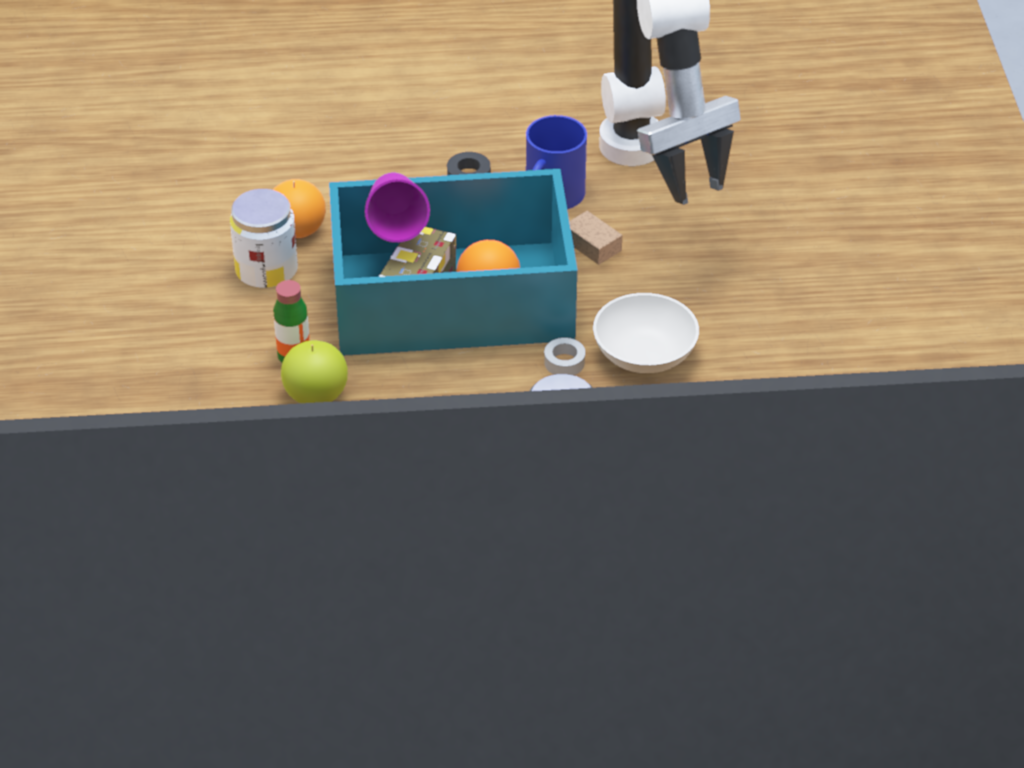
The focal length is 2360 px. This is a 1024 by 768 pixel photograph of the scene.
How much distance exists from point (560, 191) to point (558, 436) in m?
0.628

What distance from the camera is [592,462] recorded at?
2.510 metres

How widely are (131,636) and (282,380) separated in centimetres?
40.6

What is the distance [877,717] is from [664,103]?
34.94 inches

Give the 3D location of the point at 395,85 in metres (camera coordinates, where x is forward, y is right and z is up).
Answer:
(3.387, -0.167, 0.429)

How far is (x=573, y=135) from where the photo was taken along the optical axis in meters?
3.185

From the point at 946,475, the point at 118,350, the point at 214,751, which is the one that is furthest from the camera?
the point at 118,350

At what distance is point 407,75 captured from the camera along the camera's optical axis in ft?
11.168

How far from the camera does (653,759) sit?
113.57 inches

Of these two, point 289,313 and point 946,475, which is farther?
point 289,313

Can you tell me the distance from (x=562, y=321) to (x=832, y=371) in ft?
1.132

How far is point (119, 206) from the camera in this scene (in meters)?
3.192

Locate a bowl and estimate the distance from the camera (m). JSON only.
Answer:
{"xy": [646, 332], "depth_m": 3.007}

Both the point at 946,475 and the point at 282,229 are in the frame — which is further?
the point at 282,229

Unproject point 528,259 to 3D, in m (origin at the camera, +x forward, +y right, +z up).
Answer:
(3.110, 0.022, 0.164)

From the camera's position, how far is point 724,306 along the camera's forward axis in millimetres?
3049

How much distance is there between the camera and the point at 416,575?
2613mm

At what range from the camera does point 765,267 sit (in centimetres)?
310.4
